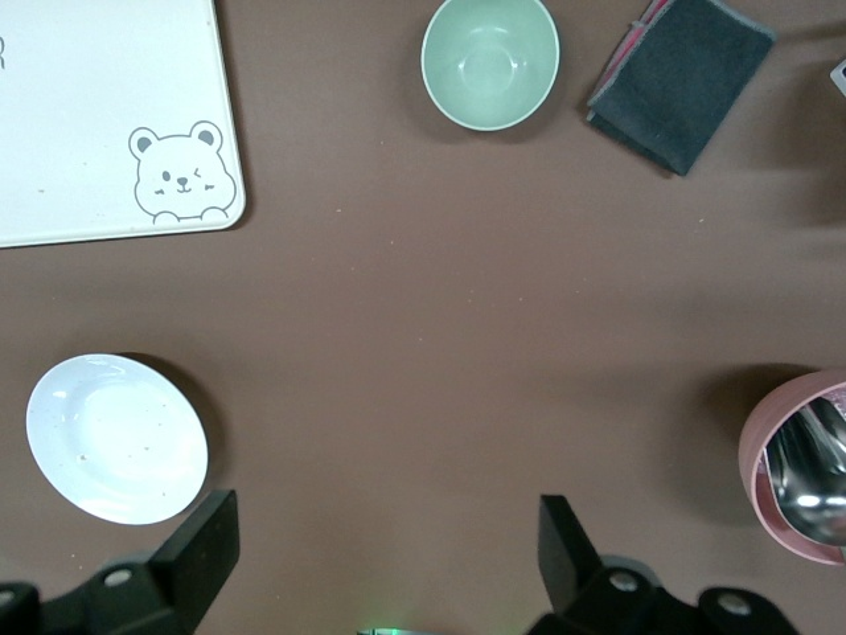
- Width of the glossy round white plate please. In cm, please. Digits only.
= 22.5
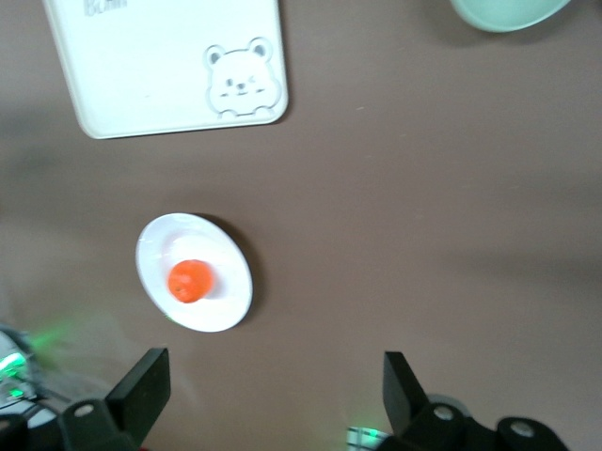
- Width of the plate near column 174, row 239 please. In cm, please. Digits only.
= 22.6
